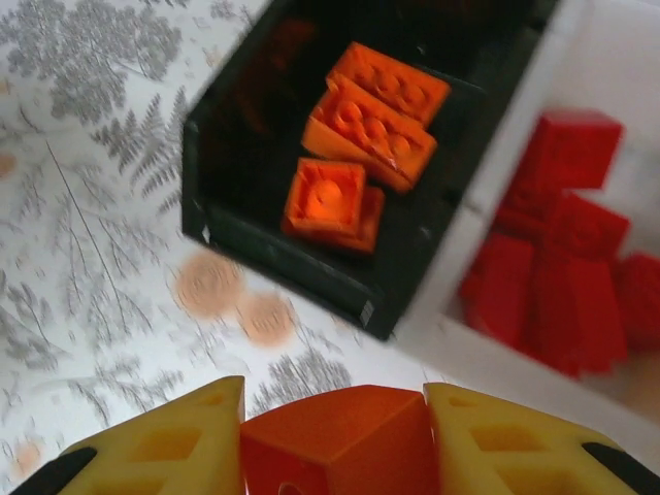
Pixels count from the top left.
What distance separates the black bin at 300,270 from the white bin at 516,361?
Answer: Somewhere around 9.8 centimeters.
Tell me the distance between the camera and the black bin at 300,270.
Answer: 18.5 centimeters from the camera.
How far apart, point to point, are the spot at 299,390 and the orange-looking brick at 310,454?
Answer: Estimated: 14.7 centimeters.
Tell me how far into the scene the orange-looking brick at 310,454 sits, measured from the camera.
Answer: I'd say 6.7 centimeters.
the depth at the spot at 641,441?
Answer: Depth: 15.0 centimeters.
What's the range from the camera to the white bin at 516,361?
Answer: That's 16.0 centimeters.
